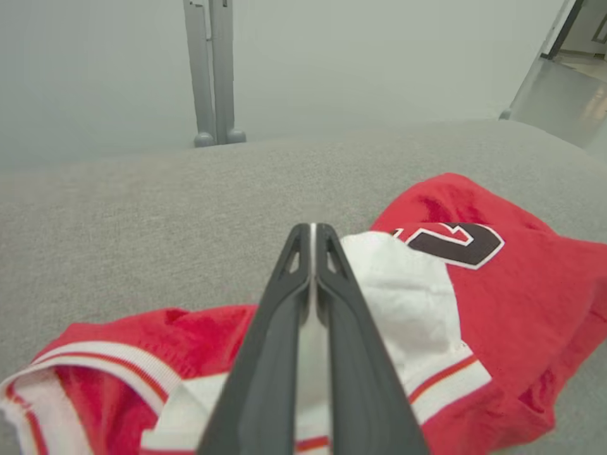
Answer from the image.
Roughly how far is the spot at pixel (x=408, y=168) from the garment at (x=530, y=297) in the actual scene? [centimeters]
The distance from the spot at pixel (x=408, y=168) to the garment at (x=530, y=297) is 20 cm.
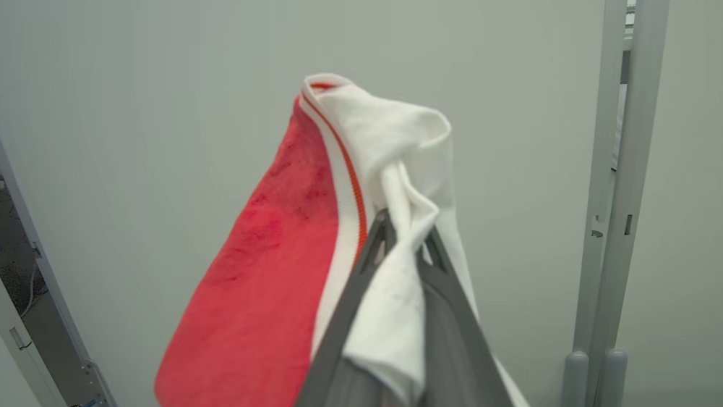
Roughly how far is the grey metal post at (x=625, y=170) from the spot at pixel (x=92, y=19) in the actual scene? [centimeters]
The distance from the grey metal post at (x=625, y=170) to the spot at pixel (x=92, y=19) is 81 cm.
